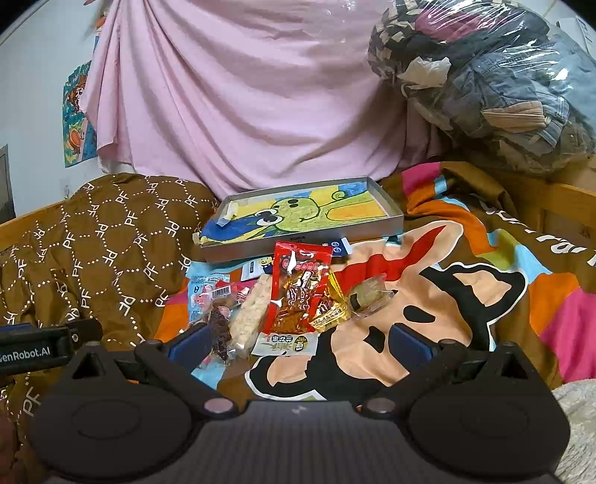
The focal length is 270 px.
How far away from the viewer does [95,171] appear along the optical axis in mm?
707

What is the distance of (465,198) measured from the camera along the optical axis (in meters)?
0.450

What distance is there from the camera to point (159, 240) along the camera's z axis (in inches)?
18.53

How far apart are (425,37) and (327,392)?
0.568 m

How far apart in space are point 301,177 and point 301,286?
0.381 m

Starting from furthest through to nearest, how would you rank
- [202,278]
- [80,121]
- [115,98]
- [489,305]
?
[80,121], [115,98], [202,278], [489,305]

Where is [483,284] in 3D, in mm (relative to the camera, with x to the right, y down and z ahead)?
(201, 28, 253)

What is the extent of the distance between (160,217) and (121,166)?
408mm

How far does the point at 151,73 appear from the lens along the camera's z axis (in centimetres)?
54.0

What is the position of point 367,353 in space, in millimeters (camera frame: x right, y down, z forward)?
(70, 99, 269)

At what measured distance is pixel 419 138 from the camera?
2.048ft

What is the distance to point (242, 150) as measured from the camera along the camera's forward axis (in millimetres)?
648

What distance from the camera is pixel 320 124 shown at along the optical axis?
631mm

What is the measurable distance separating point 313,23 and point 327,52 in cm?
9.4

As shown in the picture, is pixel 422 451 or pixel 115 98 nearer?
pixel 422 451

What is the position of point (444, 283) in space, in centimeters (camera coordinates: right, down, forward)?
(16.8, 2.9, 29.0)

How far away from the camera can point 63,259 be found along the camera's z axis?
0.380 m

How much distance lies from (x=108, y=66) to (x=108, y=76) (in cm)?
3.8

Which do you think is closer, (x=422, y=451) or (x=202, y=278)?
(x=422, y=451)

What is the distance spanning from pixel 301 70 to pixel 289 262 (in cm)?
53.2

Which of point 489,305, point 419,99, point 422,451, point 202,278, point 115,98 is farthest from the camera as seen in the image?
point 115,98

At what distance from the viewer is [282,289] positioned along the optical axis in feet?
1.205
